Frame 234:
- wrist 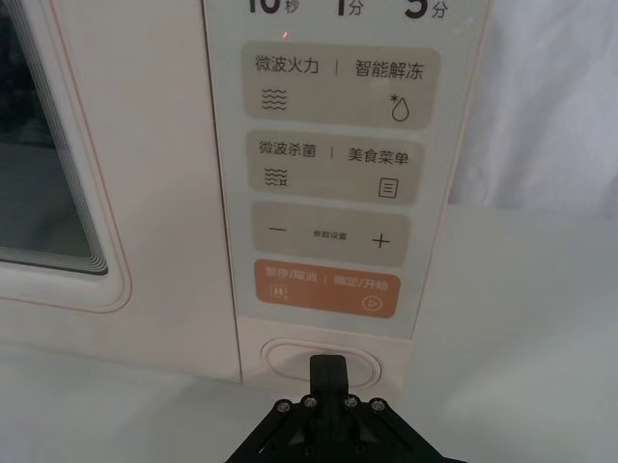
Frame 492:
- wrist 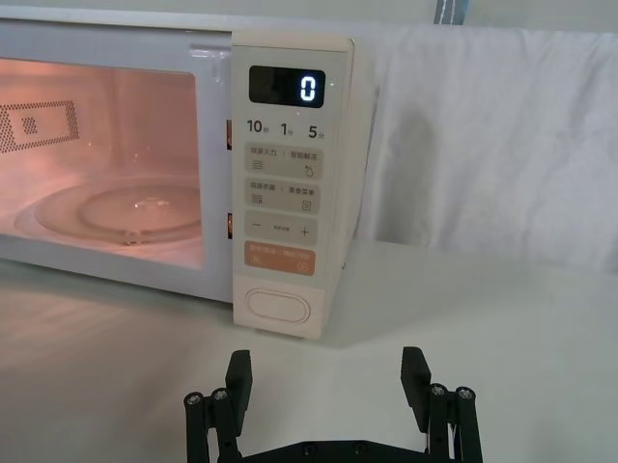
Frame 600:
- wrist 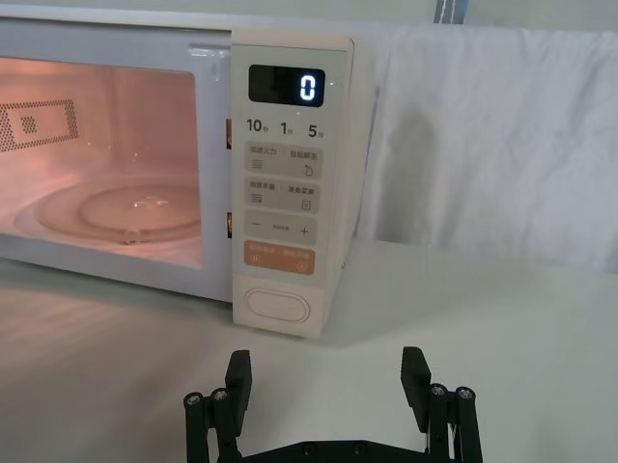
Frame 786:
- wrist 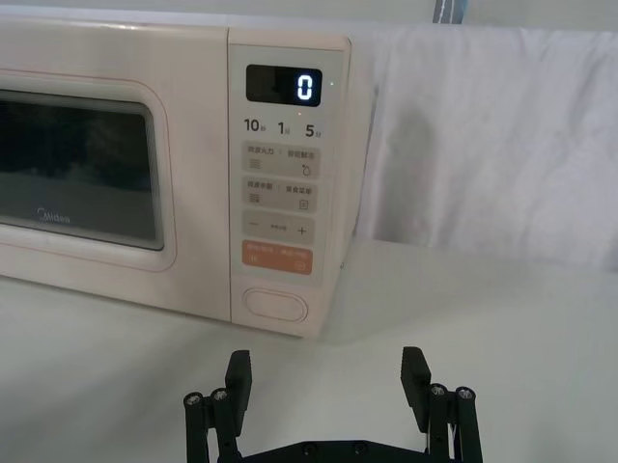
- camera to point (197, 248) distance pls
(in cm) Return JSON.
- {"value_cm": 32.0}
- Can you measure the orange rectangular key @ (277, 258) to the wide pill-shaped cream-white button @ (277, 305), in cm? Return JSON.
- {"value_cm": 4.5}
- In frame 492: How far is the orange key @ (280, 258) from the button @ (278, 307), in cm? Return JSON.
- {"value_cm": 4.7}
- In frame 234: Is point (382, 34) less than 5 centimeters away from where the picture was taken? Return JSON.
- {"value": false}
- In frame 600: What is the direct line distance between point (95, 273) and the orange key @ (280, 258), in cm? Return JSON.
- {"value_cm": 22.0}
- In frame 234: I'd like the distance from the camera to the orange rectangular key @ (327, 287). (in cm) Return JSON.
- {"value_cm": 15.5}
